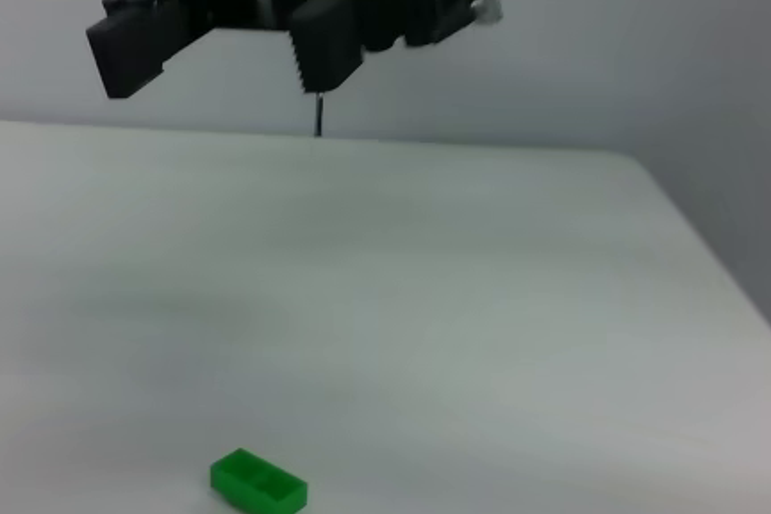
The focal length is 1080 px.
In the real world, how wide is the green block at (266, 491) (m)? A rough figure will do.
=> About 0.02 metres across.
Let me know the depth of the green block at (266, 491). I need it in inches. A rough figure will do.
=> Maybe 14 inches.
